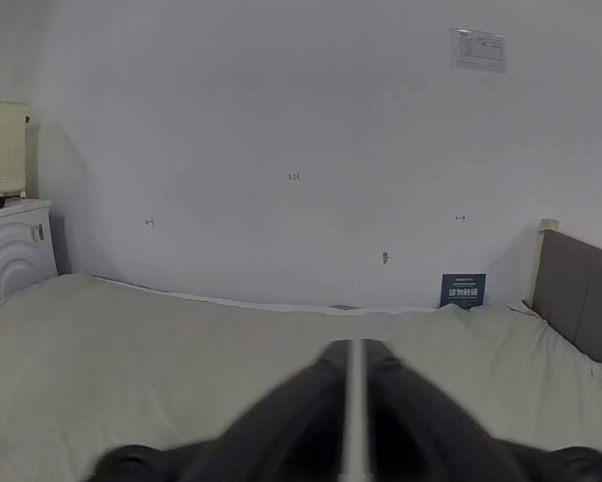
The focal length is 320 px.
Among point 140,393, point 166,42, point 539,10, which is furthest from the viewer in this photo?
point 166,42

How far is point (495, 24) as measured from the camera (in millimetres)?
840

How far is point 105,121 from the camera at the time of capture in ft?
4.101

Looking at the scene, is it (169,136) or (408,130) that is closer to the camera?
(408,130)

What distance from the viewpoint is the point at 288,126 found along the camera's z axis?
109.4cm

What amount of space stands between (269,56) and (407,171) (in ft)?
2.199

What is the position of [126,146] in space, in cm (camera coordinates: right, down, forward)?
(-78.8, -39.0, 124.9)

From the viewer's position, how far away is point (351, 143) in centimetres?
106.3

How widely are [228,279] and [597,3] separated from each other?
2.046 metres

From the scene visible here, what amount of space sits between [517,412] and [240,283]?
1.039 meters

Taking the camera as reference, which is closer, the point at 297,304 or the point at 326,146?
the point at 326,146

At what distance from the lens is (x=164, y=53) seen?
112.4 centimetres

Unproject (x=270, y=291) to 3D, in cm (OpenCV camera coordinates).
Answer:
(-12.3, 19.6, 124.0)

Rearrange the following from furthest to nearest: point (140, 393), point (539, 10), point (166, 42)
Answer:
1. point (166, 42)
2. point (539, 10)
3. point (140, 393)

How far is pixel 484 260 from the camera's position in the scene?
105.5 cm

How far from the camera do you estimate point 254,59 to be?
3.481ft

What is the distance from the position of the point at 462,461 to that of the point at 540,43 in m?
1.410

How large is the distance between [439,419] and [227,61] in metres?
1.293

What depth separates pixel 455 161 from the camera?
1.001 metres

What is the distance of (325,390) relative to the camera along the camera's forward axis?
0.275ft

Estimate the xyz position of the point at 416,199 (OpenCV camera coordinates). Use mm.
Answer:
(406, -145, 1060)

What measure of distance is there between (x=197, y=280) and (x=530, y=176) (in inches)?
54.73

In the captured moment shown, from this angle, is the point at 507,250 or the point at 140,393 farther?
the point at 507,250
